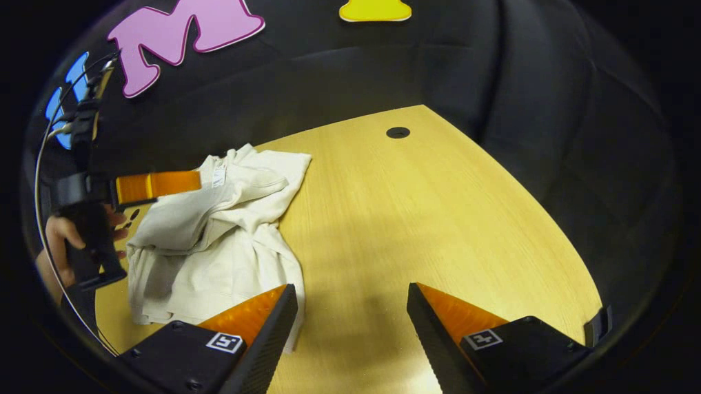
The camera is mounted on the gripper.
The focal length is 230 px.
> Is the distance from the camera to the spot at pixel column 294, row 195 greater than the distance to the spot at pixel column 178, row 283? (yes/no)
yes
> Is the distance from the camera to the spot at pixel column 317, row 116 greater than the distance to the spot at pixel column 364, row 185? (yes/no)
yes
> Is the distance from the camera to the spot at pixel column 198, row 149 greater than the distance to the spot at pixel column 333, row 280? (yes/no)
yes
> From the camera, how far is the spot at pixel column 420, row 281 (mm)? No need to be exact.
241
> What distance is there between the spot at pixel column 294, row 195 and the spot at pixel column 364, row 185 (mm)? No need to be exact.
129
